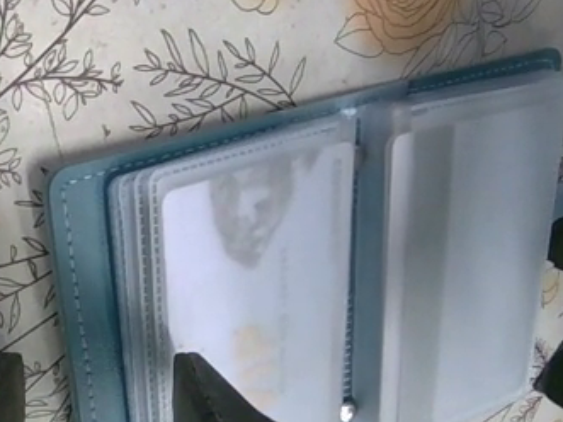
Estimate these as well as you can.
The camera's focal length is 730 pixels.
Input: Quick one: point (315, 371) or point (62, 48), which is farther out from the camera? Format: JSON
Output: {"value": "point (315, 371)"}
Input: Quick one: point (320, 205) or point (43, 130), which is farther out from the camera? Format: JSON
Output: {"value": "point (320, 205)"}
Input: Quick one: point (305, 138) or point (108, 104), which is farther out from the camera? Format: JSON
Output: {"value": "point (305, 138)"}
Input: Camera-to-point (198, 4) range? (Unit: centimetres) Format: JSON
Output: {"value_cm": 15.1}
